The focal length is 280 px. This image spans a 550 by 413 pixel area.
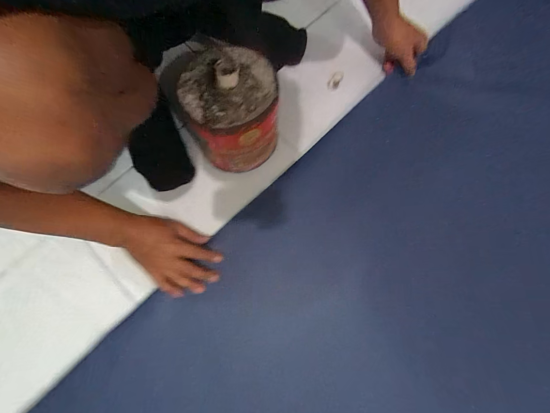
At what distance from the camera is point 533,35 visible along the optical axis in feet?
2.489

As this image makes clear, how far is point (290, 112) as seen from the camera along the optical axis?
21.84 inches

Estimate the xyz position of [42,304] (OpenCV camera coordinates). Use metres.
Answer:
(-0.408, 0.171, 0.484)

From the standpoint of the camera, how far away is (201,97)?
15.39 inches

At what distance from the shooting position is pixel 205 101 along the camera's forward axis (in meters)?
0.390

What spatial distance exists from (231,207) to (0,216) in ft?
1.010

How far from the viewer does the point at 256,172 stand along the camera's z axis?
0.532 m

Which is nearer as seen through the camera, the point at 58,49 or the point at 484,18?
the point at 58,49

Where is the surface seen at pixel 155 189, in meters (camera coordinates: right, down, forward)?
(-0.223, -0.031, 0.516)

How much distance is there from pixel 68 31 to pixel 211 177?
34.5 cm

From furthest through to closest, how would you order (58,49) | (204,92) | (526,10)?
(526,10)
(204,92)
(58,49)

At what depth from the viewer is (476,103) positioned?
0.843 metres

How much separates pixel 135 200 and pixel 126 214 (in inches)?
3.58

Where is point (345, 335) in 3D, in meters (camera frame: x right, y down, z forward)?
(0.141, 0.256, 0.549)

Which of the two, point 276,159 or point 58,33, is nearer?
point 58,33

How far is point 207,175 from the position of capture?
519 mm

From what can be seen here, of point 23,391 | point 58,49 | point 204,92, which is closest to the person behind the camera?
point 58,49

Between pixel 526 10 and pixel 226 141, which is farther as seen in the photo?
pixel 526 10

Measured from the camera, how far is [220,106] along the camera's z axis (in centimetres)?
39.0

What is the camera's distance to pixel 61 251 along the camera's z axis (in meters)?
0.490

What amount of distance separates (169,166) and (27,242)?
0.272m

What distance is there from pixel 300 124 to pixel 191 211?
0.895 ft

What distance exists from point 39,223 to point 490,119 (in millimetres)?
1101
